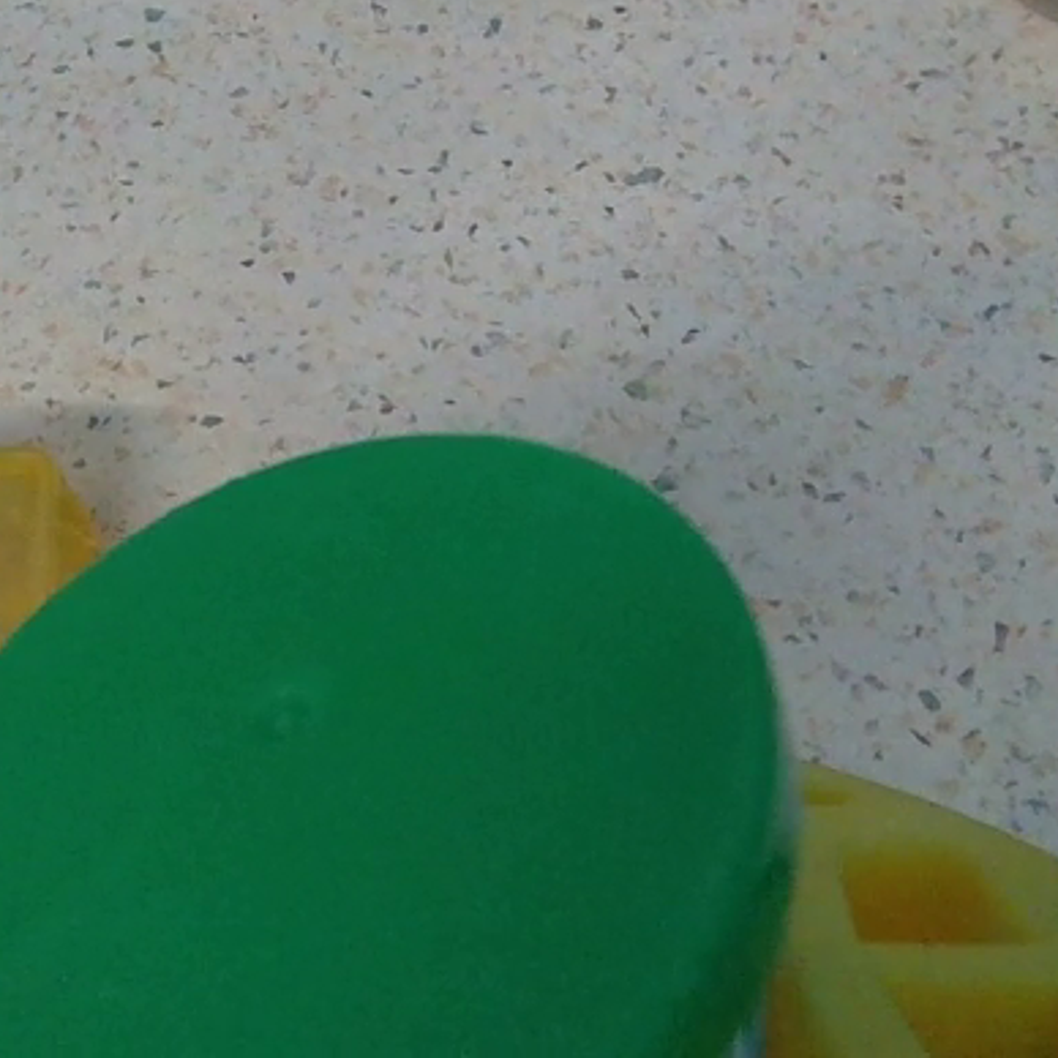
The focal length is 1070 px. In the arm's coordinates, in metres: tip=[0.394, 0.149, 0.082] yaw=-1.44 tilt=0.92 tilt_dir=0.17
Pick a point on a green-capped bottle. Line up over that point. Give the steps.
Green-capped bottle: pixel (342, 759)
Spot straight below the gripper: (415, 811)
Gap right in the picture ≈ -0.001 m
Gap up in the picture ≈ -0.002 m
Picture right, in the arm's axes = (cos(yaw), sin(yaw)) = (cos(-1.44), sin(-1.44)) = (0.130, -0.991)
Picture up, in the arm's axes = (-sin(yaw), cos(yaw)) = (0.991, 0.130)
Move = gap right × picture right + gap up × picture up = -0.001 × (0.130, -0.991) + (-0.002) × (0.991, 0.130) = (-0.002, 0.001) m
Goal = tip + move = (0.394, 0.149) + (-0.002, 0.001) = (0.392, 0.150) m
Length of the move = √((-0.002)² + 0.001²) = 0.002 m
Already lined up (within 0.02 m)? 0.002 < 0.02, so yes
